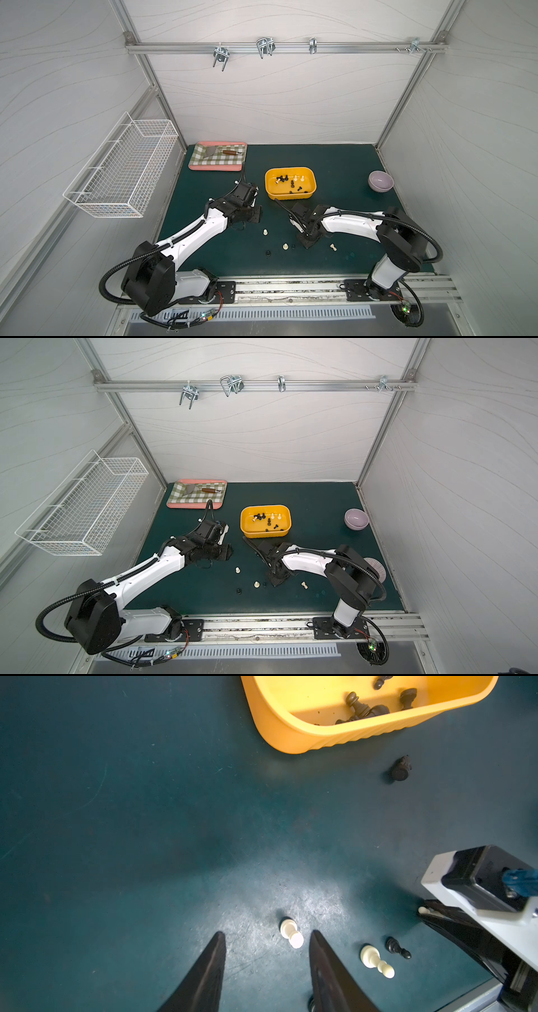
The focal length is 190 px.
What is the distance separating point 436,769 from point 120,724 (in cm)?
34.7

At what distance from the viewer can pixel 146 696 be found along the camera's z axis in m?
0.168

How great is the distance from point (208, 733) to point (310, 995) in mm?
266

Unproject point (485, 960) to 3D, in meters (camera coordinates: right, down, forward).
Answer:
(0.177, 0.091, 0.152)

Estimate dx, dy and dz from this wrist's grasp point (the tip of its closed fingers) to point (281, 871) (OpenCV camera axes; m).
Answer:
(0.015, -0.020, 0.096)

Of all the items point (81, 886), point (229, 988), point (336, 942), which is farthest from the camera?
point (336, 942)

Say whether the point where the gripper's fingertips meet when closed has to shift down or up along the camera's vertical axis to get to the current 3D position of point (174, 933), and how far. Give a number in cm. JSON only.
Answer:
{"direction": "down", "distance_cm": 2.8}

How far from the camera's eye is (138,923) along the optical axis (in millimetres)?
163

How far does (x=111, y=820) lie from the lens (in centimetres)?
16.0

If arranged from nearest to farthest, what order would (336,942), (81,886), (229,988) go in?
(81,886), (229,988), (336,942)

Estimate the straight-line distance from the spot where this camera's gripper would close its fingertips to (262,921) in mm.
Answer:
94

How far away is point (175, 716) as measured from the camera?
0.173 metres

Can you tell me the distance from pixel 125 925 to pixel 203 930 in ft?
0.212

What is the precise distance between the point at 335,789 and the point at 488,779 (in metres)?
0.230

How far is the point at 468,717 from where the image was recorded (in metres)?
0.247

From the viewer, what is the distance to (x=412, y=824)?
0.226 metres

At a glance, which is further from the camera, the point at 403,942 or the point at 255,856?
the point at 403,942

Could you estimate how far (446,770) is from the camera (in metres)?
0.238

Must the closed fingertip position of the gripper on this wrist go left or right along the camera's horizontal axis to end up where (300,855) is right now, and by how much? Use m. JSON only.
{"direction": "right", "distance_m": 0.035}

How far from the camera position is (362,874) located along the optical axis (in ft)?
0.690

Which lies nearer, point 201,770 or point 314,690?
point 201,770

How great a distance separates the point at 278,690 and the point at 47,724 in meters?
0.200

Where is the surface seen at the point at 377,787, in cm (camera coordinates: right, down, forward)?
(12.8, -5.7, 21.6)

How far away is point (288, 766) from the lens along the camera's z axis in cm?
19.4

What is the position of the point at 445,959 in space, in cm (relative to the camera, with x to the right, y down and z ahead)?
(22.4, 14.1, 23.5)

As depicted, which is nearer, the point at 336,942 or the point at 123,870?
the point at 123,870

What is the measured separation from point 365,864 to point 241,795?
154 millimetres
